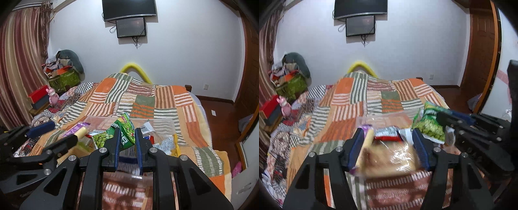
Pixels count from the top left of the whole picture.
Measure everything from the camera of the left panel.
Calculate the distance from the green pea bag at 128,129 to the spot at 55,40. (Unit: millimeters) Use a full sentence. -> The vector from the green pea bag at 128,129 to the spot at 55,40 has a length of 2263 mm.
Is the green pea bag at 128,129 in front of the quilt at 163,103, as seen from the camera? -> yes
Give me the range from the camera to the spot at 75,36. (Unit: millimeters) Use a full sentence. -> The camera sees the spot at 75,36 at a depth of 1217 mm.
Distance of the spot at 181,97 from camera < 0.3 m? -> no
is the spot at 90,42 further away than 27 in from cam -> yes
